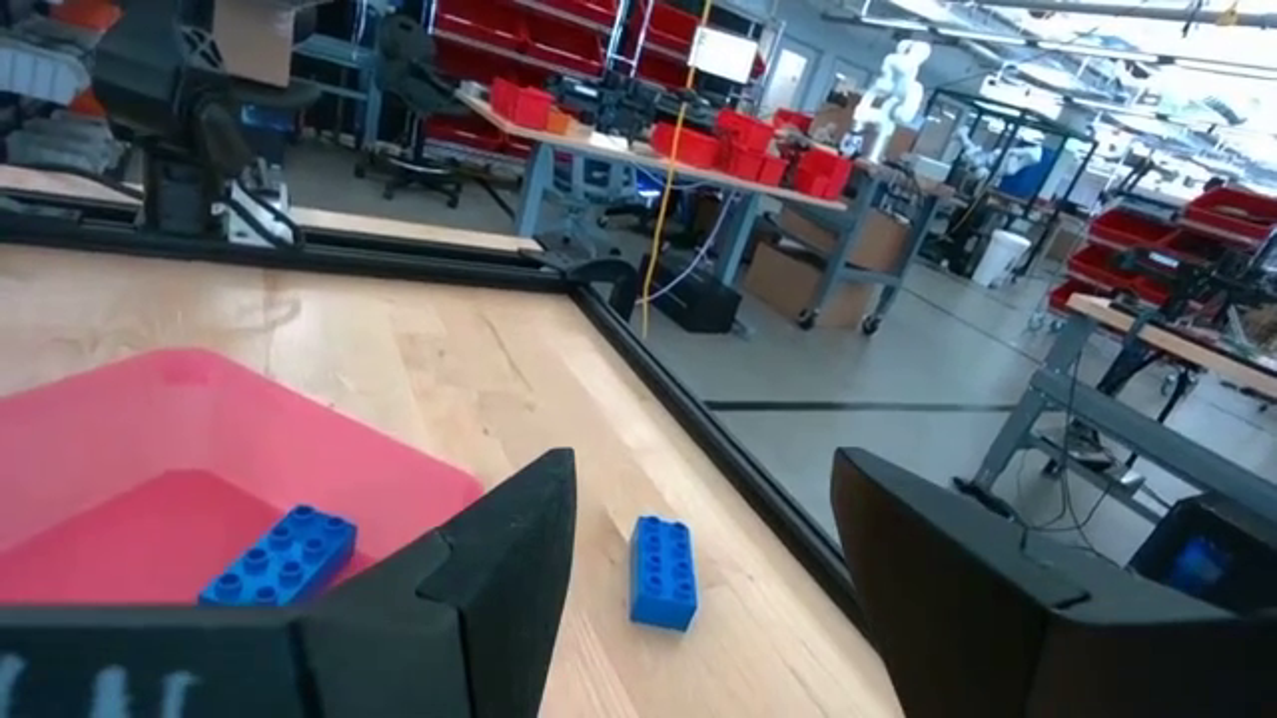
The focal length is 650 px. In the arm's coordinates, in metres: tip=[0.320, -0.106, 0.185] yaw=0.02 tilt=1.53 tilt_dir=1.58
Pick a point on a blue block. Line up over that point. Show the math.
Blue block: at (280, 555)
Going straight down, the gripper lands: below the image
Error right in the image ≈ -0.128 m
Error up in the image ≈ 0.135 m
Image right, in the arm's axes = (cos(yaw), sin(yaw)) = (cos(0.02), sin(0.02)) = (1.000, 0.020)
Image up, in the arm's axes = (-sin(yaw), cos(yaw)) = (-0.020, 1.000)
Move = error right × image right + error up × image up = -0.128 × (1.000, 0.020) + 0.135 × (-0.020, 1.000) = (-0.131, 0.132) m
New position = tip + move = (0.320, -0.106) + (-0.131, 0.132) = (0.189, 0.026) m
Distance to move = √((-0.131)² + 0.132²) = 0.186 m
Lined up to begin with (within 0.02 m)? 0.186 ≥ 0.02, so no
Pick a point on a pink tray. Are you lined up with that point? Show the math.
Pink tray: at (120, 469)
Going straight down, the gripper lands: below the image
Error right in the image ≈ -0.220 m
Error up in the image ≈ 0.167 m
Image right, in the arm's axes = (cos(yaw), sin(yaw)) = (cos(0.02), sin(0.02)) = (1.000, 0.020)
Image up, in the arm's axes = (-sin(yaw), cos(yaw)) = (-0.020, 1.000)
Move = error right × image right + error up × image up = -0.220 × (1.000, 0.020) + 0.167 × (-0.020, 1.000) = (-0.223, 0.163) m
New position = tip + move = (0.320, -0.106) + (-0.223, 0.163) = (0.097, 0.057) m
Distance to move = √((-0.223)² + 0.163²) = 0.276 m
Lined up (within 0.02 m)? 0.276 ≥ 0.02, so no
